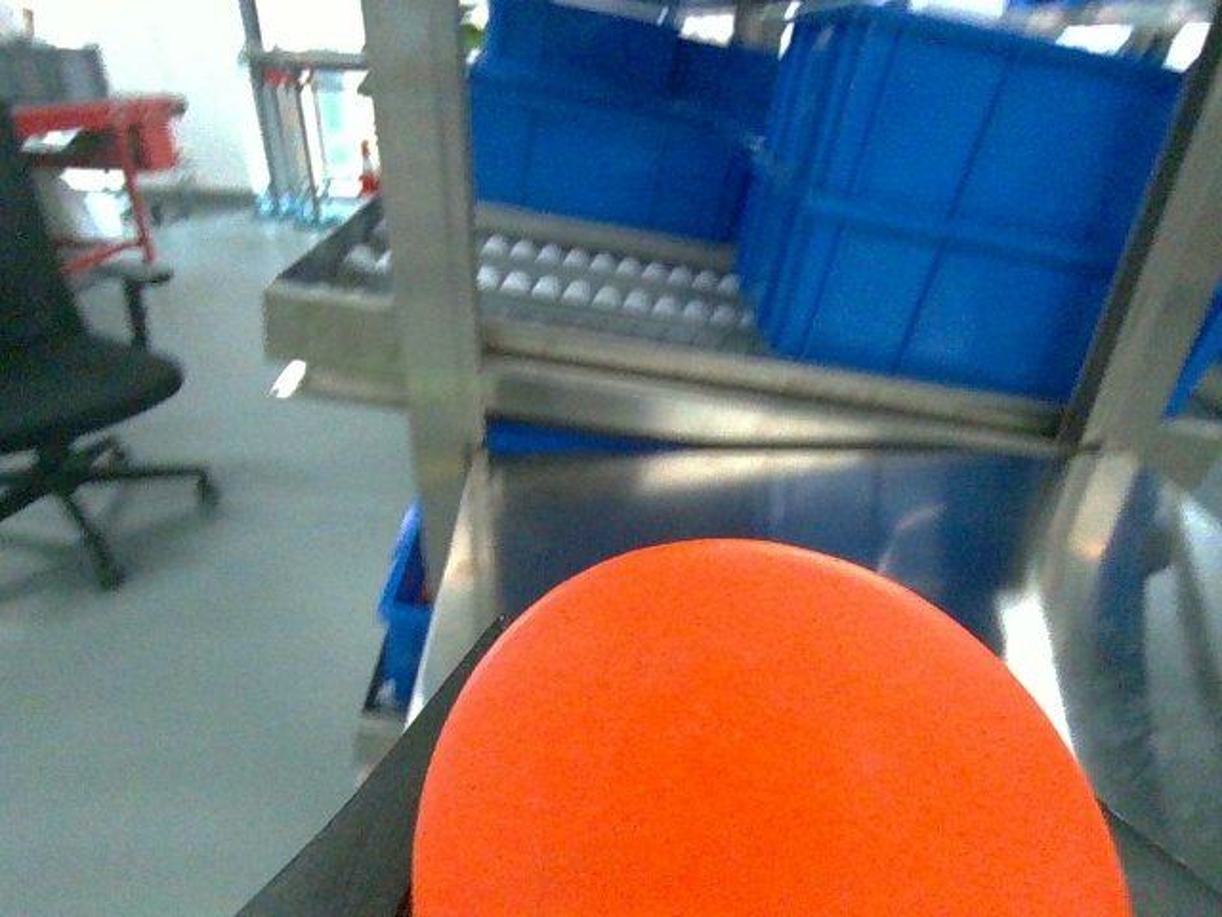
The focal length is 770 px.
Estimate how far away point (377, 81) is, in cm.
52.2
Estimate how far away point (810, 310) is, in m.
0.755
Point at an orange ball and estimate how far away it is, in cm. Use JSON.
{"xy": [764, 747], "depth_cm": 6.2}
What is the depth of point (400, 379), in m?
0.703
